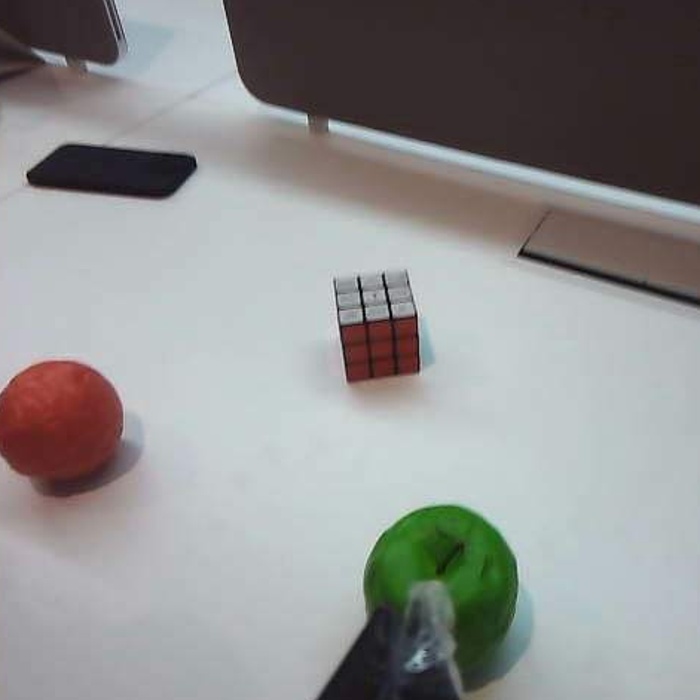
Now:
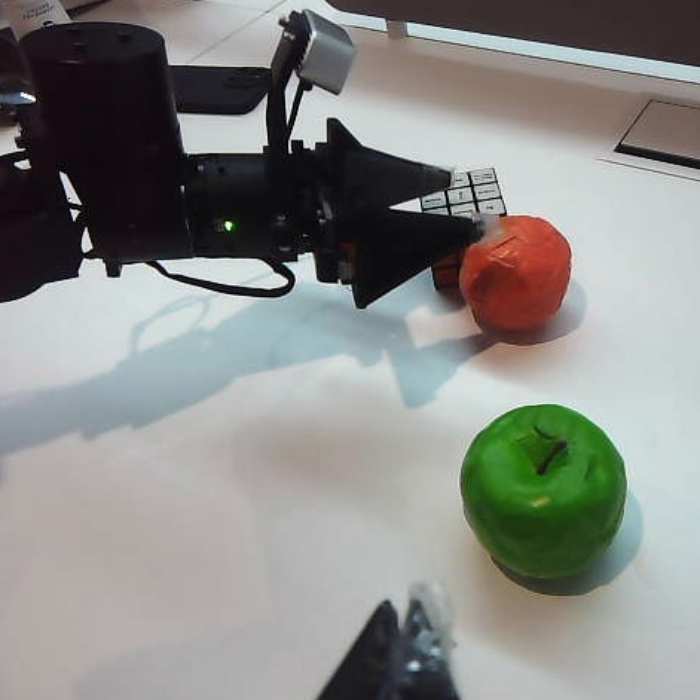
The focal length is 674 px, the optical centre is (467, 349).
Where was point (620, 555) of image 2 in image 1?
[511, 650]
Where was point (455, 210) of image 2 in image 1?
[369, 311]
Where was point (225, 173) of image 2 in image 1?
moved
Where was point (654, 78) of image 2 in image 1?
[555, 190]
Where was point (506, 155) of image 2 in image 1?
[418, 253]
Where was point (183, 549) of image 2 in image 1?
[77, 650]
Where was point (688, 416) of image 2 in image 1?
[578, 511]
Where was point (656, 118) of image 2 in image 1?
[554, 227]
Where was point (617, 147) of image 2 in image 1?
[519, 253]
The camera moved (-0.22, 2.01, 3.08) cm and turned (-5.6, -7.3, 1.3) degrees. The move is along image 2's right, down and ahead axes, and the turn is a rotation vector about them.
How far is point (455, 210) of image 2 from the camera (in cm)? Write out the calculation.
Same point in image 1: (369, 311)
Lens distortion: small
With the camera's turn undone = (369, 311) rotated by (5.6, 7.3, -1.3) degrees = (453, 246)
Shift in y = 246 - 210 = 36 px
Pixels from centre = 246 - 349 = -103 px
Depth = (focal length × move down - pixels from centre × move ahead) / shift = (674 × 2.01 - (-103) × 3.08) / 36 = (1354.74 - (-317.24)) / 36 = 1671.98 / 36 = 46.4 cm
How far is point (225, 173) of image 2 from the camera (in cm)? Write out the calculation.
Same point in image 1: it moved, so can't triangulate
Depth by eye ≈ 35.8 cm
